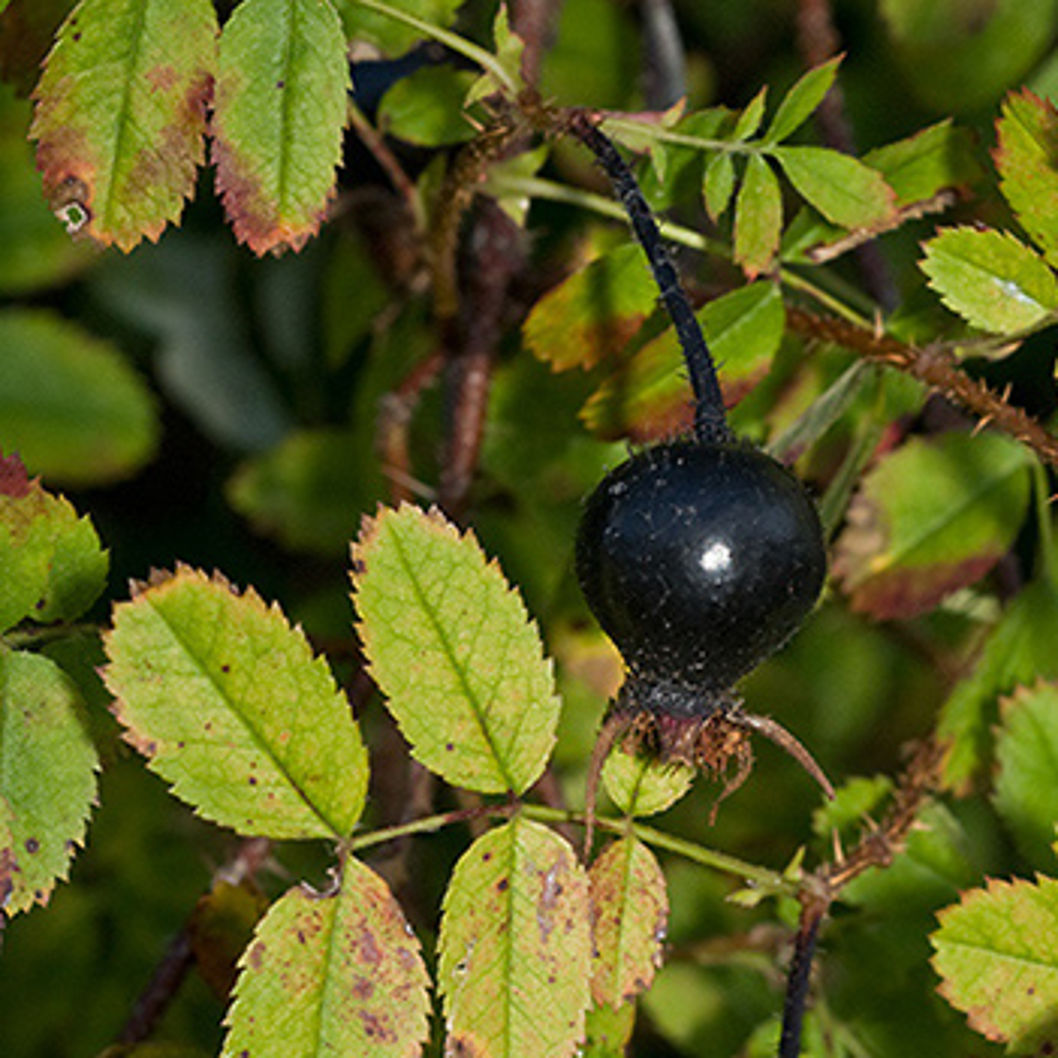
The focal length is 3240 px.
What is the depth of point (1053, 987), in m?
0.17
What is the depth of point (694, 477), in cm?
15.6
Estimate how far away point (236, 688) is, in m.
0.17
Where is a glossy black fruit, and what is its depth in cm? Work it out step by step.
Pixel: (697, 568)
Edge pixels: (664, 709), (730, 441)
Apparent span = sqrt((730 - 664)**2 + (709 - 441)**2) = 276 px
True span ~ 1.3 cm
Depth = focal length * true span / apparent span = 3240 * 1.3 / 276 = 15.3 cm
